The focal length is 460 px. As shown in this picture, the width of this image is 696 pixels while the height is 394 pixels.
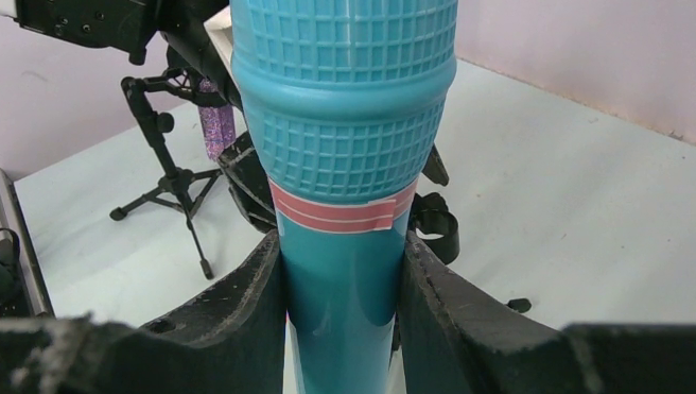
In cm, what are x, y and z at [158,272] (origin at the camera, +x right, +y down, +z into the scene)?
(-21.7, 8.6, 52.3)

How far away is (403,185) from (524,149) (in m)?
0.552

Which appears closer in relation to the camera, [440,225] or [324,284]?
[324,284]

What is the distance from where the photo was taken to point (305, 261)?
10.5 cm

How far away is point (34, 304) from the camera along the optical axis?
512 millimetres

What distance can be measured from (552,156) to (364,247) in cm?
54.3

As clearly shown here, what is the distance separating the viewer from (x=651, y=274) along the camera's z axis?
0.435 m

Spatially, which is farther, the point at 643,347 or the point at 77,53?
the point at 77,53

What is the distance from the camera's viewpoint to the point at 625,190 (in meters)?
0.517

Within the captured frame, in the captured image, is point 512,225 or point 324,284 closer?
point 324,284

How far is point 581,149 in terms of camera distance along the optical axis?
0.579 meters

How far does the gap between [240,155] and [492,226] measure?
1.179 ft

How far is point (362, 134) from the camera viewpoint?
7.8 centimetres

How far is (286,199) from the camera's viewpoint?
0.307 feet

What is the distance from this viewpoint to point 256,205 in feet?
0.897

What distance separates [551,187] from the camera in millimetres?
537

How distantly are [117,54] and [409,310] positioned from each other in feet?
2.621

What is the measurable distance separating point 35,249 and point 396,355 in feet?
1.580

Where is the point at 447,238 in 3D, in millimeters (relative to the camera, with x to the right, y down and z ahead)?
(54, 22, 249)

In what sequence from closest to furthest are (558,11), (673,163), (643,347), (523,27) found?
(643,347), (673,163), (558,11), (523,27)

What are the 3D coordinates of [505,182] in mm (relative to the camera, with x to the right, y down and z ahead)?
(191, -18, 553)

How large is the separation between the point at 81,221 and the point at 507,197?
0.551m

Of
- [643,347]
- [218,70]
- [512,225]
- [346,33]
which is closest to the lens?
[643,347]
